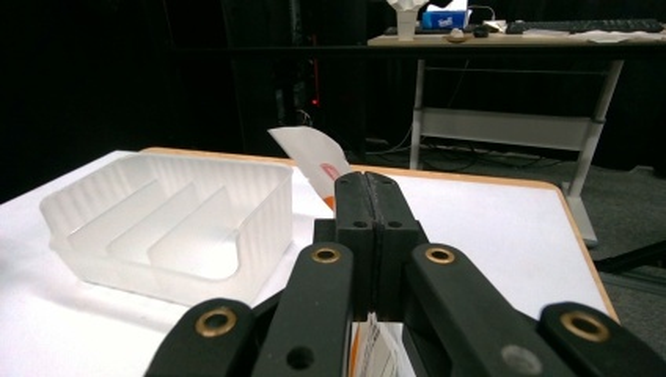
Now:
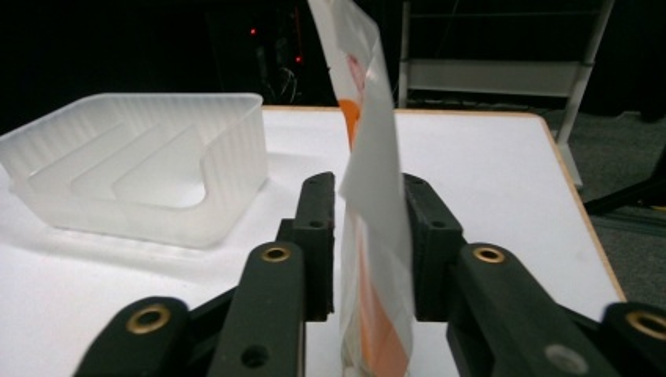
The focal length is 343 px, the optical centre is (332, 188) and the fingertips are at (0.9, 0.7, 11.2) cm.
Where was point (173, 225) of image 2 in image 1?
[204, 293]
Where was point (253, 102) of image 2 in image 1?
[285, 172]
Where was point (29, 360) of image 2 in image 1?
out of view
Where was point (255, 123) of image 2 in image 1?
[285, 192]
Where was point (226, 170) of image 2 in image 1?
[258, 244]
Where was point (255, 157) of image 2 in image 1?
[283, 225]
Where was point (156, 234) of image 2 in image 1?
[185, 299]
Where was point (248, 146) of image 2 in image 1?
[278, 216]
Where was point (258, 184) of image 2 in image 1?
[283, 249]
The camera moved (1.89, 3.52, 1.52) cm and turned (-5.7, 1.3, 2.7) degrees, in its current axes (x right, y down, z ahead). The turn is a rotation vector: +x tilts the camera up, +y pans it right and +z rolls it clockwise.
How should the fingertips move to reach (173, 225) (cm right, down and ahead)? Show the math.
Same point in image 1: (204, 293)
Lens distortion: small
Without the rotation = (204, 293) rotated by (5.7, -1.3, -2.7) degrees = (203, 263)
Disparity in y = 263 − 225 = 38 px
Pixels from centre = 263 − 188 = 75 px
Depth = (focal length × move down − pixels from centre × move ahead) ÷ disparity = (343 × 3.52 − 75 × 1.52) ÷ 38 = (1207.36 − 114) ÷ 38 = 1093.36 ÷ 38 = 28.8 cm
Right of the camera = (x − centre x) × depth ÷ focal length = (173 − 332) × 28.8 ÷ 343 = -13.4 cm
Down from the camera = (y − centre y) × depth ÷ focal length = (225 − 188) × 28.8 ÷ 343 = 3.1 cm
Offset = (right, down, depth) − fingertips = (-13.4, 3.1, 28.8) − (0.9, 0.7, 11.2) = (-14.3, 2.4, 17.6) cm
Between the fingers? no
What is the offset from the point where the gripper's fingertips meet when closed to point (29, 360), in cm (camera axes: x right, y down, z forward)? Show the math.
Same point in image 1: out of view, so can't triangulate
Depth by eye ≈ 23.0 cm
Right of the camera ≈ -20.5 cm
Down from the camera ≈ 11.7 cm
Offset = (right, down, depth) − fingertips = (-20.5, 11.7, 23.0) − (0.9, 0.7, 11.2) = (-21.4, 11.0, 11.8) cm
Between the fingers? no
